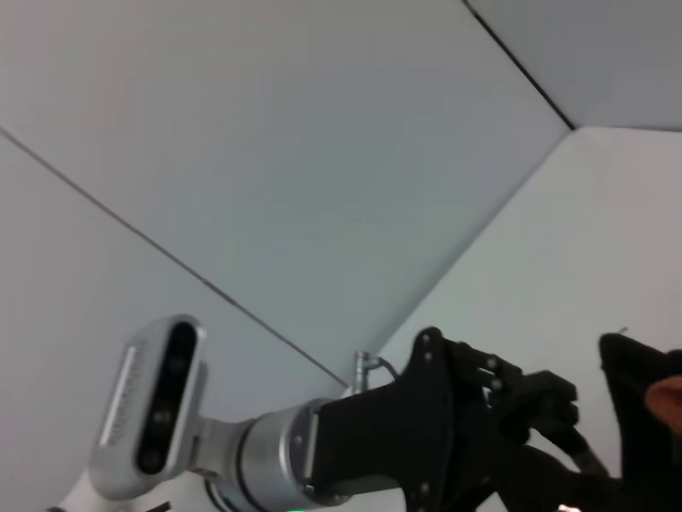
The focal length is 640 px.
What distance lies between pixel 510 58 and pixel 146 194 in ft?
1.388

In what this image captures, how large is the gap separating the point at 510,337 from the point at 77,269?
1.414 feet

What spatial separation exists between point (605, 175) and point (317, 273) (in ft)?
1.045

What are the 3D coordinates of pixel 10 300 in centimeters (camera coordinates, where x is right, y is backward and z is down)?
(-33.4, -64.5, 4.2)

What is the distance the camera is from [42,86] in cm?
60.9

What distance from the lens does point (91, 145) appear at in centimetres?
63.2

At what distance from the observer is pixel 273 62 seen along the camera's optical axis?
0.664 m

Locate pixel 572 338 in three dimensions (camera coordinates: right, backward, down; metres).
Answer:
(0.184, -0.533, 0.067)

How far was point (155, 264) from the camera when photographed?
26.59 inches

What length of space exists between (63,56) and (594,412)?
55.3 cm

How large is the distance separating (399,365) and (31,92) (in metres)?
0.452

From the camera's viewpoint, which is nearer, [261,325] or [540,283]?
[540,283]

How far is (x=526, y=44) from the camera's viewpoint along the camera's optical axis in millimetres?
677

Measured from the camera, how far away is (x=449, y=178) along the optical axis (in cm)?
74.0

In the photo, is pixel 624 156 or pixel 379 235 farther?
pixel 379 235

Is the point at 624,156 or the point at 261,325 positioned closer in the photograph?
the point at 624,156

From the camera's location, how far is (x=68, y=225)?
25.34 inches

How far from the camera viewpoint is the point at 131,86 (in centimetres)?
63.1

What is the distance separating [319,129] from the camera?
69.0 centimetres

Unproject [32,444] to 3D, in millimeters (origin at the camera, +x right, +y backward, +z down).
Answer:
(-331, -683, 196)

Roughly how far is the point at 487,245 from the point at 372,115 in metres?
0.193
